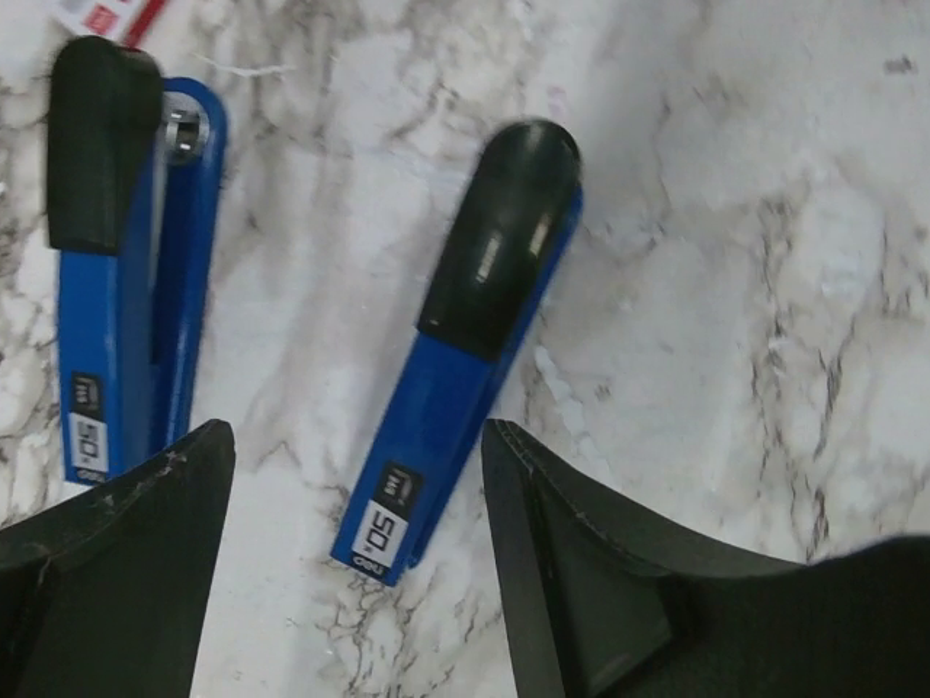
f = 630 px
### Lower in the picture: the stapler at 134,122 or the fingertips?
the fingertips

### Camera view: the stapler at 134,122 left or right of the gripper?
left

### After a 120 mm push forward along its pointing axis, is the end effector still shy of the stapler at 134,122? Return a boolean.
false

